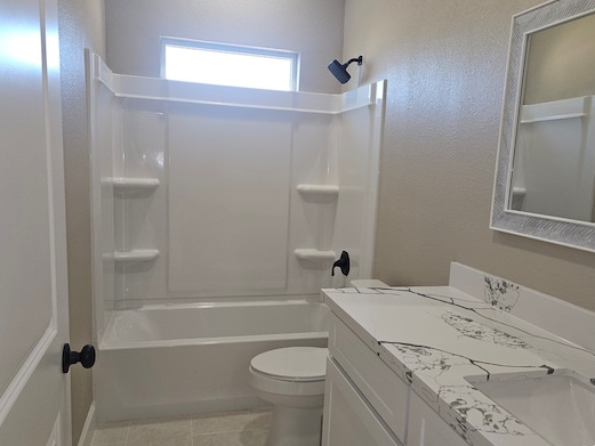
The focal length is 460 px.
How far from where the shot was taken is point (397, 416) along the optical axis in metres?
1.14

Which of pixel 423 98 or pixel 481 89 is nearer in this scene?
pixel 481 89

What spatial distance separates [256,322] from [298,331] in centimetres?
31

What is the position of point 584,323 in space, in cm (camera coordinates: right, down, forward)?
(79, 28, 125)

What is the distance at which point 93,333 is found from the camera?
2355 mm

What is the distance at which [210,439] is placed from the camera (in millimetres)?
2312

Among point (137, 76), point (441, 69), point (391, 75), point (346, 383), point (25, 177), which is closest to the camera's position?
point (25, 177)

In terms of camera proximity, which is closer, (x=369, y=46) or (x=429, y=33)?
(x=429, y=33)

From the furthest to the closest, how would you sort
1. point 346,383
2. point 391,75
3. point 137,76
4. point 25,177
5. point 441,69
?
point 137,76
point 391,75
point 441,69
point 346,383
point 25,177

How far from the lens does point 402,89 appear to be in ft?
7.69

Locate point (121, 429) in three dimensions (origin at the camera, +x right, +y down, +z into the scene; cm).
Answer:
(-92, 108, 238)

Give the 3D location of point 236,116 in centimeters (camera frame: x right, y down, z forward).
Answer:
(-41, -72, 317)

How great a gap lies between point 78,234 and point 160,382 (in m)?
0.99

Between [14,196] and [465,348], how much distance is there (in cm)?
108

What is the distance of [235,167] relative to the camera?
3.20 metres

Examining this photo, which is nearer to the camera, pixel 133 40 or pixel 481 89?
pixel 481 89

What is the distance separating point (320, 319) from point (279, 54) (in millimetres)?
1920

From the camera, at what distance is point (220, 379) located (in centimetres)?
259

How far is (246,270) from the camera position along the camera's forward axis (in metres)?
3.27

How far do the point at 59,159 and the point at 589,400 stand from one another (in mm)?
1321

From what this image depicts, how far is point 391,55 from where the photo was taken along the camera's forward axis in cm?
249

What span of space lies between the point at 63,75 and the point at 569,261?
186 centimetres

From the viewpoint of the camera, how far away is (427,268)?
2.07m
